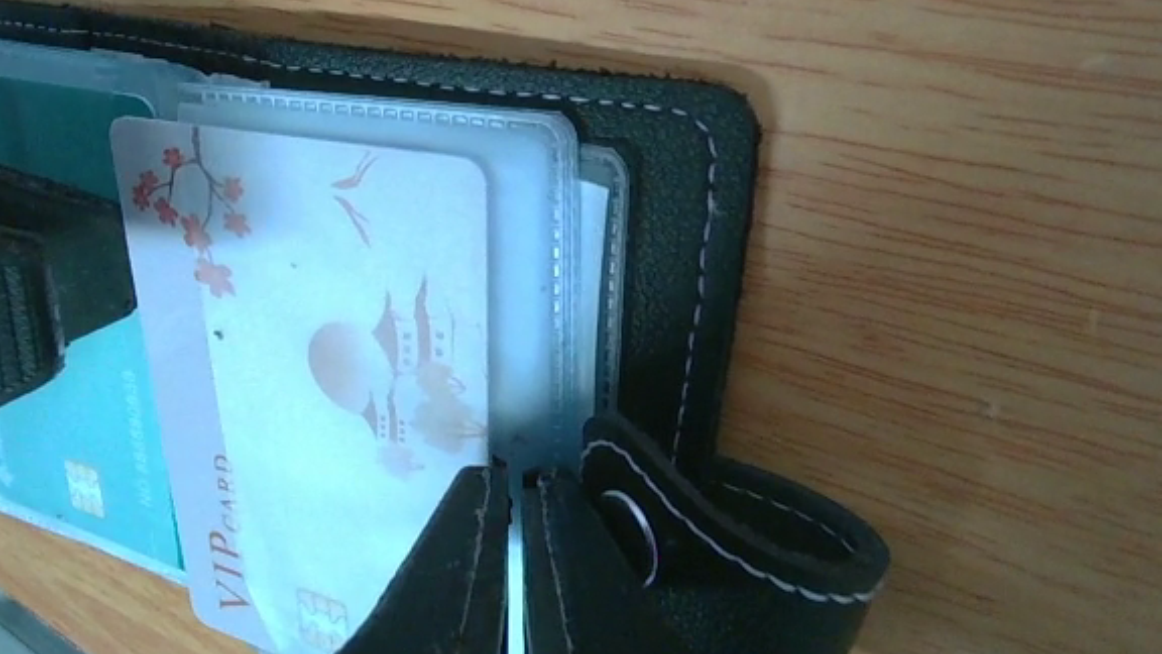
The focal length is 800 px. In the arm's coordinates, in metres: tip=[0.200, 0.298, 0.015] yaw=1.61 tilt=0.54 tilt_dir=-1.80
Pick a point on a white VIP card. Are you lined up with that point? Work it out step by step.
White VIP card: at (311, 283)
Spot straight below the gripper: (515, 507)
Error right in the picture ≈ -0.026 m
Error up in the picture ≈ 0.025 m
Picture right, in the arm's axes = (cos(yaw), sin(yaw)) = (cos(1.61), sin(1.61)) = (-0.039, 0.999)
Picture up, in the arm's axes = (-sin(yaw), cos(yaw)) = (-0.999, -0.039)
Move = error right * picture right + error up * picture up = -0.026 * (-0.039, 0.999) + 0.025 * (-0.999, -0.039) = (-0.024, -0.027) m
Goal = tip + move = (0.200, 0.298) + (-0.024, -0.027) = (0.176, 0.271) m
Length of the move = sqrt((-0.024)^2 + (-0.027)^2) = 0.036 m
Lined up (within 0.02 m)? 0.036 >= 0.02, so no
